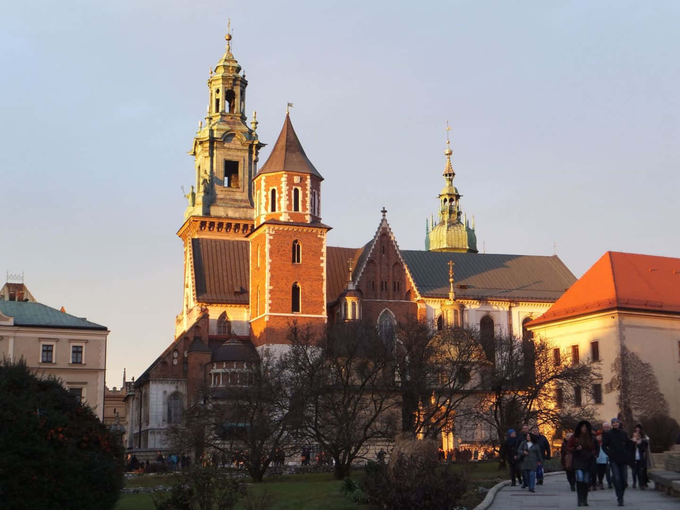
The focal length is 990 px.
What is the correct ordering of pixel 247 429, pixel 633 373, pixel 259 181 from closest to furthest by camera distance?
pixel 247 429
pixel 633 373
pixel 259 181

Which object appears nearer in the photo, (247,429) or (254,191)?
(247,429)

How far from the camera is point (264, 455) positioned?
118 ft

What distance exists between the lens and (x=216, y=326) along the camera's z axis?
67.6m

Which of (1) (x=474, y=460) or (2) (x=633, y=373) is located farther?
(2) (x=633, y=373)

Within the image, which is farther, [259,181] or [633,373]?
[259,181]

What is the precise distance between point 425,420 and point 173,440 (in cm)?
1133

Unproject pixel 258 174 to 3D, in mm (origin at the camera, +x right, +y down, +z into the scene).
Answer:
(-5358, -5327, 65125)

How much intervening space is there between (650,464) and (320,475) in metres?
15.0

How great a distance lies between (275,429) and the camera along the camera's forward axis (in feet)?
123

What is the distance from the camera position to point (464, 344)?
169 ft

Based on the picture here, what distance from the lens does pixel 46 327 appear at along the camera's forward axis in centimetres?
5784

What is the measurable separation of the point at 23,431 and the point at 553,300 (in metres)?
59.6

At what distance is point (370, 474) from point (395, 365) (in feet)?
81.5

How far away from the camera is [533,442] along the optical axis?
22891 mm

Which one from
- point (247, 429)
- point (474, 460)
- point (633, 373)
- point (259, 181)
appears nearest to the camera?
point (247, 429)

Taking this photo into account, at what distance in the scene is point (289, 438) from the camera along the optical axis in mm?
38781

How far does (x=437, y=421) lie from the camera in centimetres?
4406

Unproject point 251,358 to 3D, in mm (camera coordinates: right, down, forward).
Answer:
(-4431, 5215, 49812)

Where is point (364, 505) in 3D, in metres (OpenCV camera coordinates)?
(0.52, 5.39, 21.25)

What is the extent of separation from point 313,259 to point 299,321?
4312 millimetres

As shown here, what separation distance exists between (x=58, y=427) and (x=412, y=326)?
112ft

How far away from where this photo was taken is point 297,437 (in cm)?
3797
